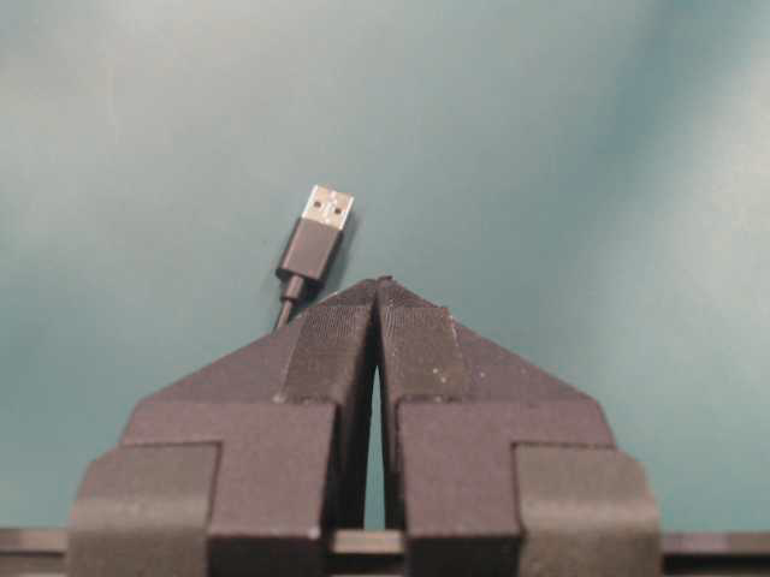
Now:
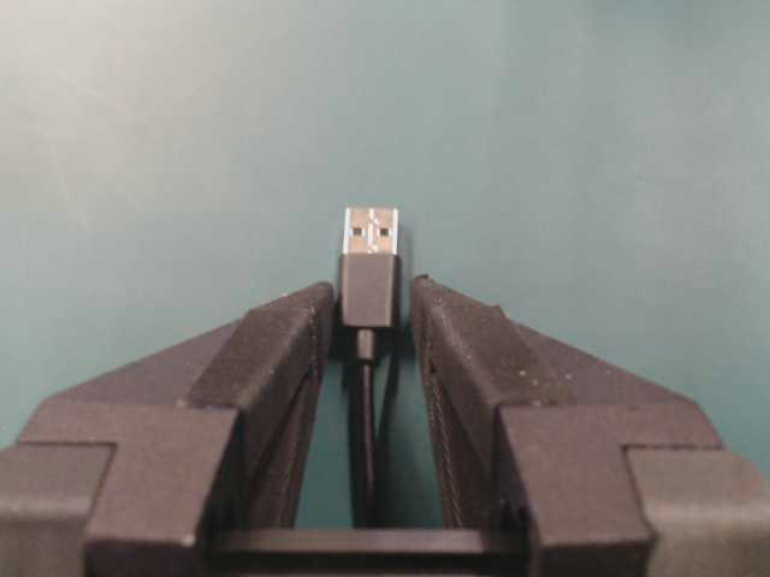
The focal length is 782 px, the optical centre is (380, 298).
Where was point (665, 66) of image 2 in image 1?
[485, 224]
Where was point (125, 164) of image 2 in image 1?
[99, 168]
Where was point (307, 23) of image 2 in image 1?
[259, 119]
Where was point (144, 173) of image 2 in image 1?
[111, 179]
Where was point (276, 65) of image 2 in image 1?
[228, 139]
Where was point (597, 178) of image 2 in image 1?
[419, 280]
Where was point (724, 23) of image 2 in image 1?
[529, 210]
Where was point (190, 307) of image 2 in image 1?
[112, 279]
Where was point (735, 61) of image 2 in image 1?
[529, 236]
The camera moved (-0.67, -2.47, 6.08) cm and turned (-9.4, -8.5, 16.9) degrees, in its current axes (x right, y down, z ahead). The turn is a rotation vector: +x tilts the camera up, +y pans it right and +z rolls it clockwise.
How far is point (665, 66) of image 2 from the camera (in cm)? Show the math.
In image 1: (485, 224)
Lens distortion: small
With the camera's turn undone = (485, 224) rotated by (9.4, 8.5, -16.9) degrees = (563, 41)
Disparity in x = 563 − 665 = -102 px
Pixels from centre = 563 − 380 = 183 px
Depth = (focal length × move right − pixels from centre × move ahead) ÷ disparity = (782 × (-0.67) − 183 × 6.08) ÷ (-102) = (-523.94 − 1112.64) ÷ (-102) = -1636.58 ÷ (-102) = 16.0 cm
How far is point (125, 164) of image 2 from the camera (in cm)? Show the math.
In image 1: (99, 168)
Lens distortion: small
With the camera's turn undone = (99, 168) rotated by (9.4, 8.5, -16.9) degrees = (173, 113)
Disparity in y = 113 − 164 = -51 px
Pixels from centre = 113 − 298 = -185 px
Depth = (focal length × move down − pixels from centre × move ahead) ÷ disparity = (782 × (-2.47) − (-185) × 6.08) ÷ (-51) = (-1931.54 − (-1124.8)) ÷ (-51) = -806.74 ÷ (-51) = 15.8 cm
